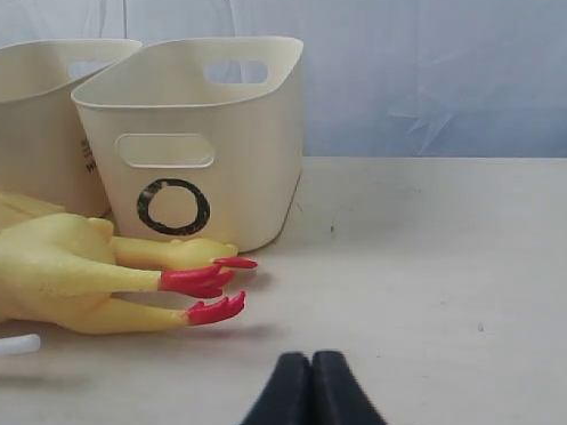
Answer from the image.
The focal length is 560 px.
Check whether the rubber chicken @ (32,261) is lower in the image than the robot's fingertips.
No.
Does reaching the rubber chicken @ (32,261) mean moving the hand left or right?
The answer is left.
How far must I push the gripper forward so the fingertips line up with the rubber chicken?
The rubber chicken: 10.1 inches.
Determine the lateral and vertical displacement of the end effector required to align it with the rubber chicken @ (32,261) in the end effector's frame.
Move the gripper 7.3 inches left and 2.9 inches down.
